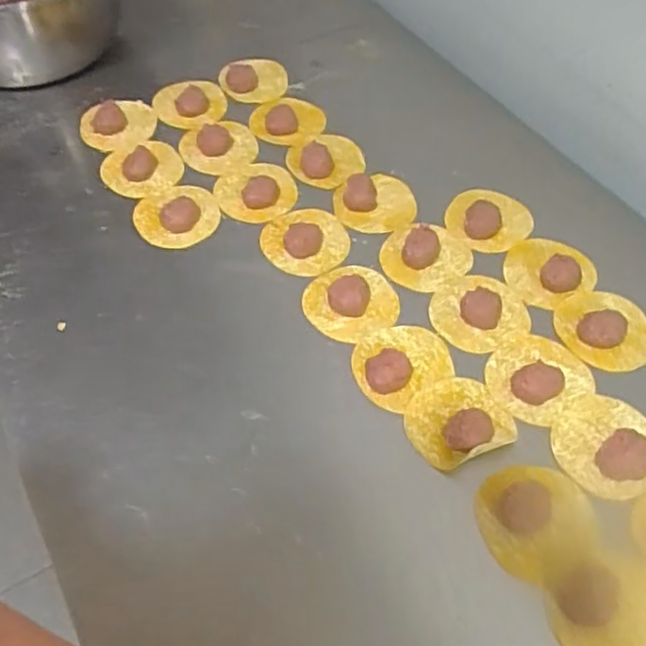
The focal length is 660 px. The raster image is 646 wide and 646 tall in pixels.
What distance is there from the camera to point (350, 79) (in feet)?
2.597

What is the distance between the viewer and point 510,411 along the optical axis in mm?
522

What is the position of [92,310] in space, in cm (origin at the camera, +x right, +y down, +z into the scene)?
(-20.3, -1.1, 57.7)

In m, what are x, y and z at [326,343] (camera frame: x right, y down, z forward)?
(0.003, 0.018, 0.567)

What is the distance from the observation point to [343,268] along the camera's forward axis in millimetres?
609

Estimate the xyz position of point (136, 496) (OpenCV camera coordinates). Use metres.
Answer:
(-0.137, 0.128, 0.479)

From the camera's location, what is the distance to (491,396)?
1.734ft

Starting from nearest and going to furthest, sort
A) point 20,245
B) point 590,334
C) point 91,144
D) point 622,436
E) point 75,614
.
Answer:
point 75,614 < point 622,436 < point 590,334 < point 20,245 < point 91,144

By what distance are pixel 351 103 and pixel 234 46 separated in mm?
312

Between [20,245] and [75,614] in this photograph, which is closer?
[75,614]

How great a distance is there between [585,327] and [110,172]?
1.595 feet

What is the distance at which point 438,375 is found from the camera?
1.778ft

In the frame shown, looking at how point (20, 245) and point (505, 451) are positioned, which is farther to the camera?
point (20, 245)

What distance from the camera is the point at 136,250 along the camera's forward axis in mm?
624

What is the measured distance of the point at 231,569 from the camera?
1.489 feet

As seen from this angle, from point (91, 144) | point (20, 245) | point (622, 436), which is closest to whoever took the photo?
point (622, 436)

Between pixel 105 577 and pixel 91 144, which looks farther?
pixel 91 144

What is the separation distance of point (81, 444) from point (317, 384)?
19.1cm

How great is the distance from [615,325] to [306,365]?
26.4 cm

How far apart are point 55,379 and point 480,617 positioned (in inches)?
14.67

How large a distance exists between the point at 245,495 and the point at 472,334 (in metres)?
0.234

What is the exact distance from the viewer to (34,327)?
1.852ft

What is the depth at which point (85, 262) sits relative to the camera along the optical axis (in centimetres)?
61.1
